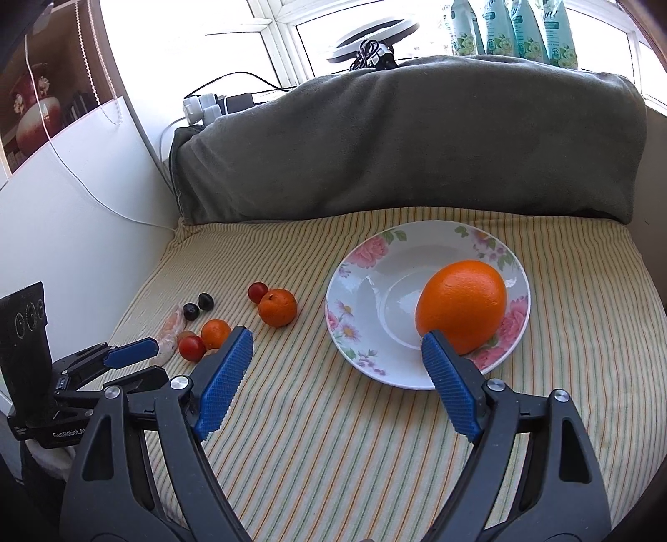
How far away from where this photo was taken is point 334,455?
147 millimetres

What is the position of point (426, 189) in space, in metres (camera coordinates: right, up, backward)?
(0.114, 0.093, -0.299)

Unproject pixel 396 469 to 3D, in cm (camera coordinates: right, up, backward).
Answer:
(4.1, -13.9, -12.8)

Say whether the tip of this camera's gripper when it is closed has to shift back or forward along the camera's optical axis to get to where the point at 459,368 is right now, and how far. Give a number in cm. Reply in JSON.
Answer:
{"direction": "back", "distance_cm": 5.0}

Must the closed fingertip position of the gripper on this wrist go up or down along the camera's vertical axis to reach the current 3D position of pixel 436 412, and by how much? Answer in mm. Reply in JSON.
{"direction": "down", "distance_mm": 70}

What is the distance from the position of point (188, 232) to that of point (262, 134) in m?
0.317

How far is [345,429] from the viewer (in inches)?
6.36

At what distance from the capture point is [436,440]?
135 millimetres

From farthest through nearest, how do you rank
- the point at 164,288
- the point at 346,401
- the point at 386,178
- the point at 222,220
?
the point at 222,220 > the point at 164,288 > the point at 386,178 > the point at 346,401

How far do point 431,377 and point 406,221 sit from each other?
23.9cm

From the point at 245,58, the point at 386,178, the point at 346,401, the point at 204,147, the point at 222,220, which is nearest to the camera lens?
the point at 346,401

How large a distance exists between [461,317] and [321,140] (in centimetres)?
24.9

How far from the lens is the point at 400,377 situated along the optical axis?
0.515 feet

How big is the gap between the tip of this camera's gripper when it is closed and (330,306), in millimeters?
91

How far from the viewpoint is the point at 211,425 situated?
6.2cm

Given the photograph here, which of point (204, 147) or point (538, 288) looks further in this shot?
point (204, 147)

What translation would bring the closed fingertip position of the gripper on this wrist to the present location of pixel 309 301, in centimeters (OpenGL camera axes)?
(-3.0, -0.5, -14.5)

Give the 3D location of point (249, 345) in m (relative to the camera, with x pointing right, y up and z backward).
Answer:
(-0.039, -0.037, -0.109)

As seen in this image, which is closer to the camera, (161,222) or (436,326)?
(436,326)

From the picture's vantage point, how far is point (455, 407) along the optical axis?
71mm

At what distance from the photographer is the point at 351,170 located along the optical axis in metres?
0.310

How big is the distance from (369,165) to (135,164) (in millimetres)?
485

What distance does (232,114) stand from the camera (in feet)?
0.959

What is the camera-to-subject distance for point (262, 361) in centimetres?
23.3

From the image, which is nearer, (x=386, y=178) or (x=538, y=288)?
(x=538, y=288)

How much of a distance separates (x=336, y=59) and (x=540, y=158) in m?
0.452

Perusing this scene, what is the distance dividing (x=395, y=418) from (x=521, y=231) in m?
0.238
